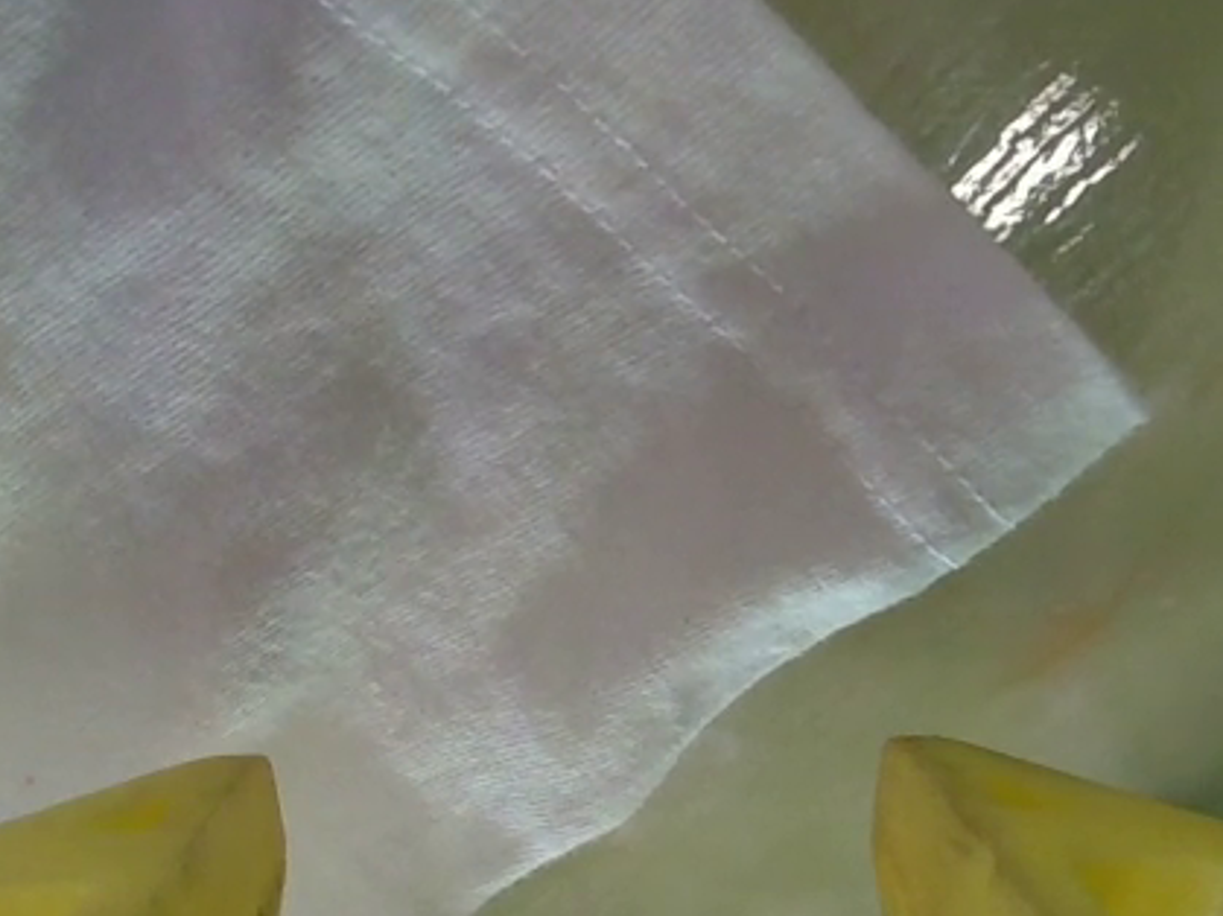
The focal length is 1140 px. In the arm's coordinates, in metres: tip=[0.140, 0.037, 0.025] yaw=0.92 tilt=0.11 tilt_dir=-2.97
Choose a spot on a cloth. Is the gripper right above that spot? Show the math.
Cloth: at (252, 269)
Spot straight below the gripper: (590, 677)
Error right in the picture ≈ -0.027 m
Error up in the picture ≈ 0.041 m
Picture right, in the arm's axes = (cos(yaw), sin(yaw)) = (cos(0.92), sin(0.92)) = (0.606, 0.796)
Picture up, in the arm's axes = (-sin(yaw), cos(yaw)) = (-0.796, 0.606)
Move = error right × picture right + error up × picture up = -0.027 × (0.606, 0.796) + 0.041 × (-0.796, 0.606) = (-0.049, 0.003) m
Goal = tip + move = (0.140, 0.037) + (-0.049, 0.003) = (0.091, 0.040) m
Distance to move = √((-0.049)² + 0.003²) = 0.049 m
Lined up (within 0.02 m)? 0.049 ≥ 0.02, so no
